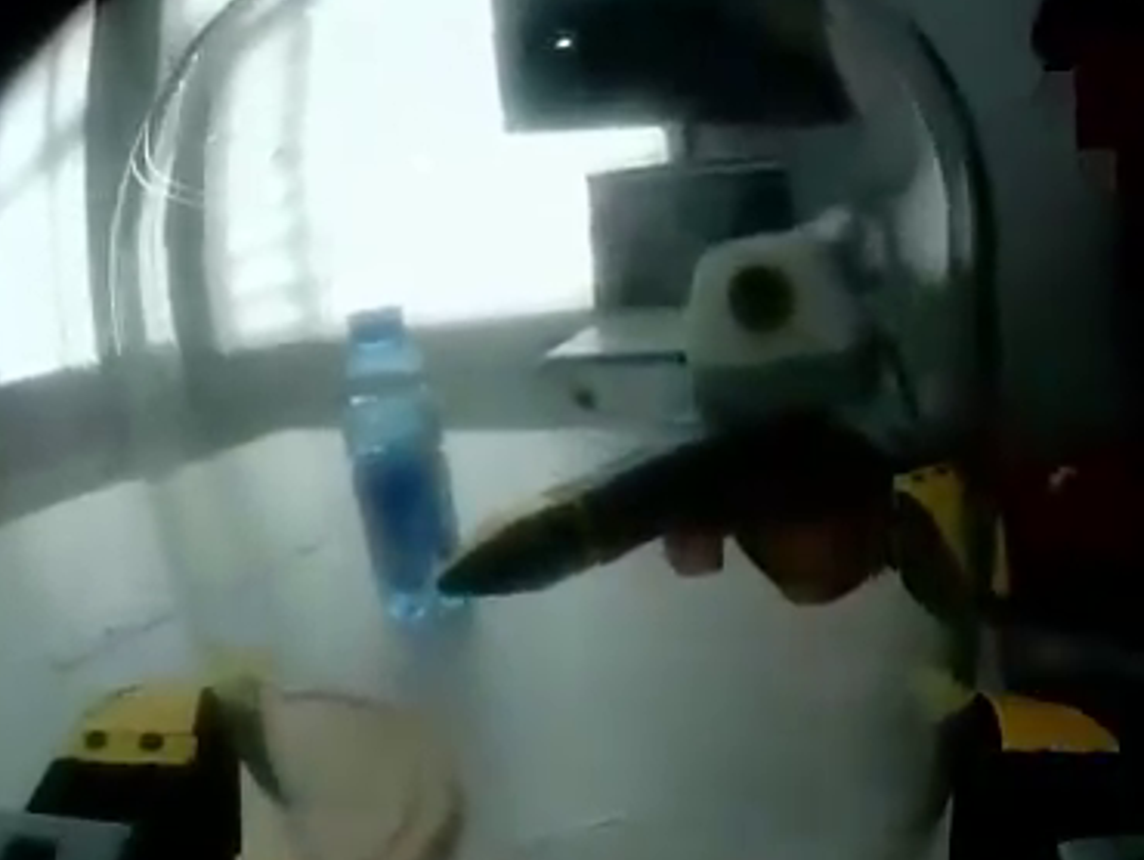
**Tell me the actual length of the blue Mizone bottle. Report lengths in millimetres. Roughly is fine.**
211

